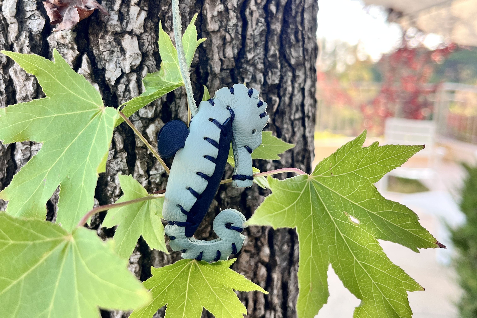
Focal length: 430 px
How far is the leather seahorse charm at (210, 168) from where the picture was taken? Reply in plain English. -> Close to 9.5 in.
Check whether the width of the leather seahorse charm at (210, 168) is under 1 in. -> No.
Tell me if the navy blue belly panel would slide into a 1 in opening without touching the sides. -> Yes.
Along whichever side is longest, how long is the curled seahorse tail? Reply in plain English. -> around 1.8 in
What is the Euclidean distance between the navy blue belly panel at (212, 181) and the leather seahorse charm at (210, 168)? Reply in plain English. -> Around 0.4 in.
